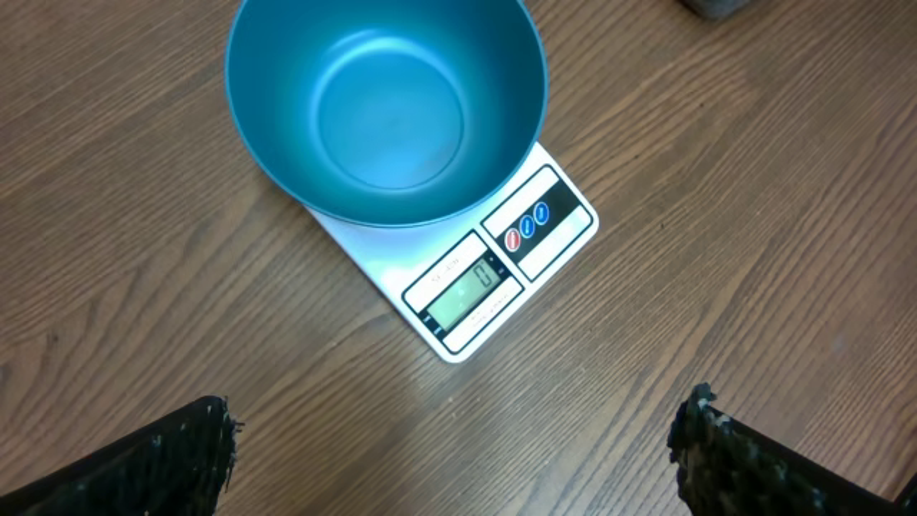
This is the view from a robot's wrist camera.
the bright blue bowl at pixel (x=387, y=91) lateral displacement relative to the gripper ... 0.048 metres left
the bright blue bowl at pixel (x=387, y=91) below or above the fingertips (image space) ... Above
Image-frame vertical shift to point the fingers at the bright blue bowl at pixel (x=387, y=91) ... Up
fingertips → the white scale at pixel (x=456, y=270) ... 0.220 metres
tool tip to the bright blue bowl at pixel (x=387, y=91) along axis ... 0.254 metres
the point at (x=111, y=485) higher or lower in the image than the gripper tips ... Lower
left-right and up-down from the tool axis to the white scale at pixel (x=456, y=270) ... 0.002 metres left; 0.073 metres down
